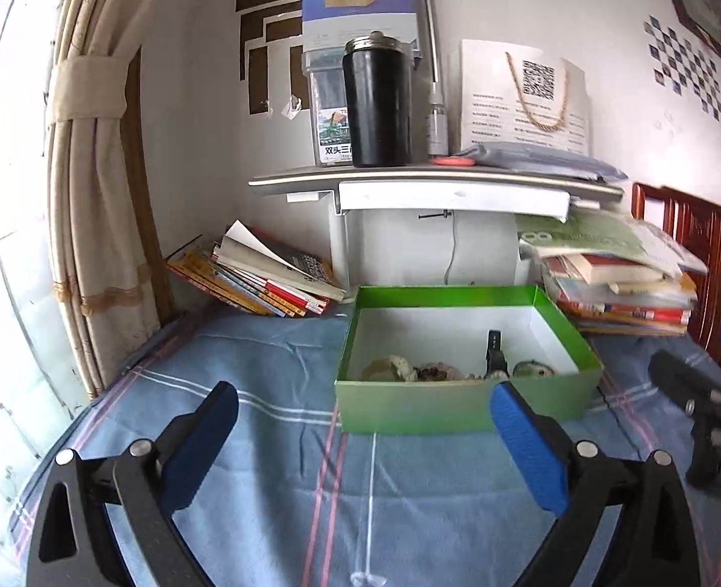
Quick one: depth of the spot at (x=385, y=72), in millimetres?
About 272 millimetres.
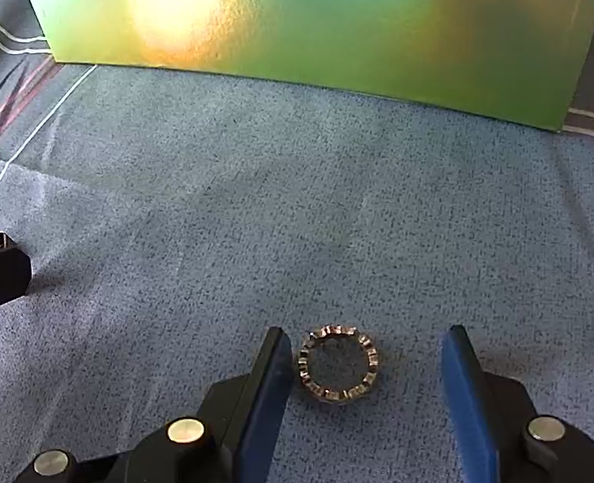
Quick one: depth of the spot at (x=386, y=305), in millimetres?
About 136 millimetres.
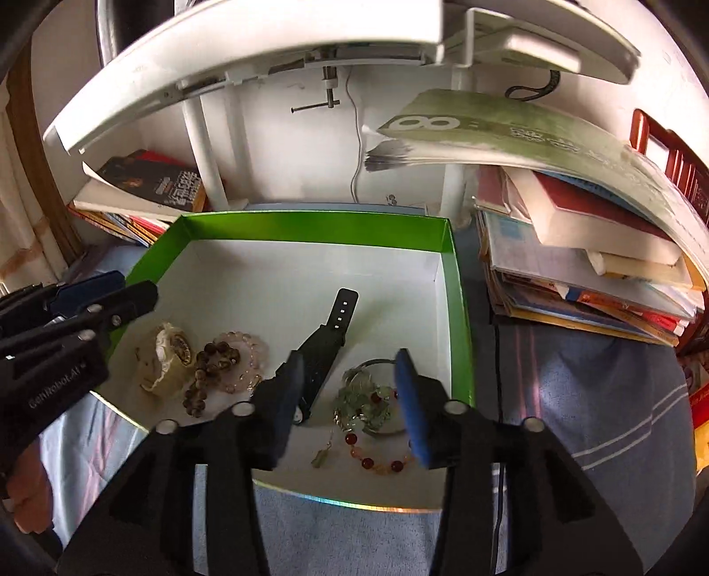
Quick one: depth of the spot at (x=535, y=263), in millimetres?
About 155 millimetres.
